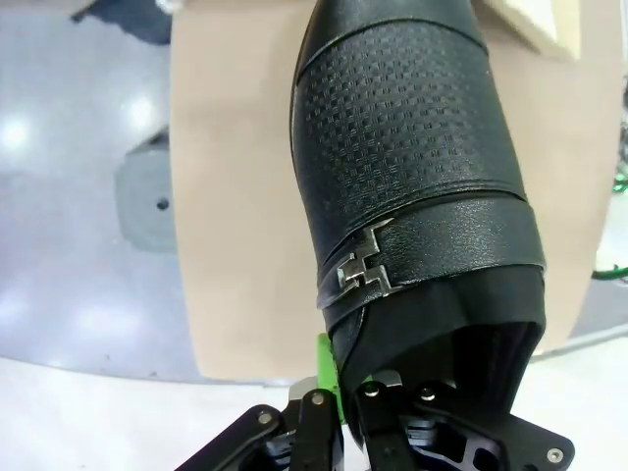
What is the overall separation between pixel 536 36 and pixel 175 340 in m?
1.539

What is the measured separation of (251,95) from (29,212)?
1399 millimetres

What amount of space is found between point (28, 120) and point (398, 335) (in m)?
1.558

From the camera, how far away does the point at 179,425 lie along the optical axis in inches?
61.23

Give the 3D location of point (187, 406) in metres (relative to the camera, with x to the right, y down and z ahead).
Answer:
(-0.639, 0.727, 1.507)

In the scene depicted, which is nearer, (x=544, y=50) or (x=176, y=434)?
(x=544, y=50)

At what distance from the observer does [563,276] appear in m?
0.445

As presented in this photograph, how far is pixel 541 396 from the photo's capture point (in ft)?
3.400

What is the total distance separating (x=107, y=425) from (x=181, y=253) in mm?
1801

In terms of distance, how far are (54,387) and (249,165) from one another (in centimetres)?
189.2

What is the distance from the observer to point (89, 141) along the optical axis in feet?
3.468

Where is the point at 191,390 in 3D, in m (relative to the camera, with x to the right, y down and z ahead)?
(-0.594, 0.619, 1.469)

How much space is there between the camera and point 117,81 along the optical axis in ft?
3.249

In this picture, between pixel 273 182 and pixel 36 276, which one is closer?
pixel 273 182

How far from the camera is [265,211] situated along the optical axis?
1.199 ft

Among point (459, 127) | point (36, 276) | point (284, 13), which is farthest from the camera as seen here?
point (36, 276)

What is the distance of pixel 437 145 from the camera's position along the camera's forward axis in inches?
4.28

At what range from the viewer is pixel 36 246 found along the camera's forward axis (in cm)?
117.5

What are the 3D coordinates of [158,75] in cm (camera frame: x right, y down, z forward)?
(-55.0, -60.5, 100.3)

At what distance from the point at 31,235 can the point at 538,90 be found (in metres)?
1.705

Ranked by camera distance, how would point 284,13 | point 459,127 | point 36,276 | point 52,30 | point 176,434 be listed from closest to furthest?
point 459,127
point 284,13
point 52,30
point 36,276
point 176,434

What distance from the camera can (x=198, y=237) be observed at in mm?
368

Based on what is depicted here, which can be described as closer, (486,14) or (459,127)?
(459,127)
